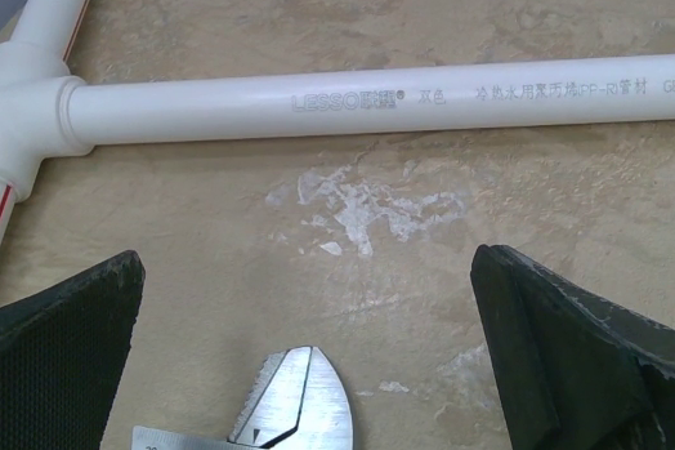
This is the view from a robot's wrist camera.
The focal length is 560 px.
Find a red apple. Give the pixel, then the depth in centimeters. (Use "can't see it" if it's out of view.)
can't see it
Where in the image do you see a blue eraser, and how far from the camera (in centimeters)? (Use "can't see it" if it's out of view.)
can't see it
Find the tee joint and give the pixel. (Use "can't see it" if it's out of view.)
x=21, y=114
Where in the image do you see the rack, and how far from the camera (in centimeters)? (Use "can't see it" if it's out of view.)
can't see it
Find a white pipe and give the pixel. (Use "can't see it" if it's out of view.)
x=307, y=108
